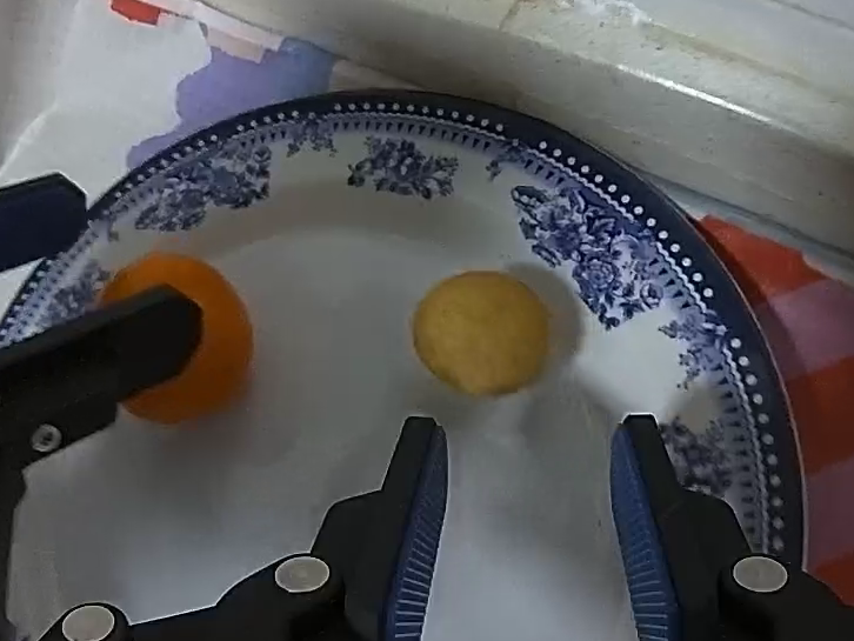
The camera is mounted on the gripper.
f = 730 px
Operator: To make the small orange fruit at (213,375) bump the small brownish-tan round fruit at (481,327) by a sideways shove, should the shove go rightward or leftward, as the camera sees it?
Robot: Rightward.
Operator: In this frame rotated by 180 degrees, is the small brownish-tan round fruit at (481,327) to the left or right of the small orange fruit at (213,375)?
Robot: Left.
